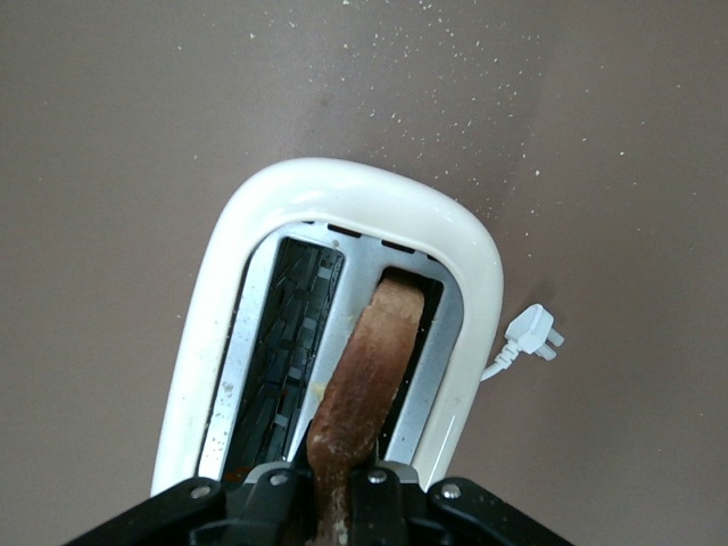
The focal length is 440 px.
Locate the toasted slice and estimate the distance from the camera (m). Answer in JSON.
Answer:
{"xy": [370, 375], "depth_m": 0.130}

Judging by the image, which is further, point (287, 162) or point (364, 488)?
point (287, 162)

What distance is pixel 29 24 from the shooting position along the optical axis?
29.2cm

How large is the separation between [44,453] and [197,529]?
355 millimetres

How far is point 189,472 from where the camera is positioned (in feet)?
0.620

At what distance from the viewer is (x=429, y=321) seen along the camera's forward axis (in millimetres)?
179

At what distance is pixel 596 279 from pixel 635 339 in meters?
0.063

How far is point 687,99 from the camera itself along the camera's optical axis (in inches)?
12.42

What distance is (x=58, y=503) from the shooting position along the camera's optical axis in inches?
14.66

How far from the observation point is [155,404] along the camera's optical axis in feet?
1.164

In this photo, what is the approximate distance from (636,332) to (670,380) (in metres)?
0.055

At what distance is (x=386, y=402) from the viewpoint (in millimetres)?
131

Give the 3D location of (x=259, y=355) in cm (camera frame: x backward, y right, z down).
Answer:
(-19.1, -4.7, 3.4)

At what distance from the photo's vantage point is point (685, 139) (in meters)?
0.322

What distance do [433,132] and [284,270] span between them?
0.185 m

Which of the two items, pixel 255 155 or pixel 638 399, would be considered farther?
pixel 638 399

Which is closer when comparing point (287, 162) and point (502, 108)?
point (287, 162)

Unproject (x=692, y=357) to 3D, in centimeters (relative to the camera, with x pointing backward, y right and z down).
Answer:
(-36.1, 26.8, 6.6)
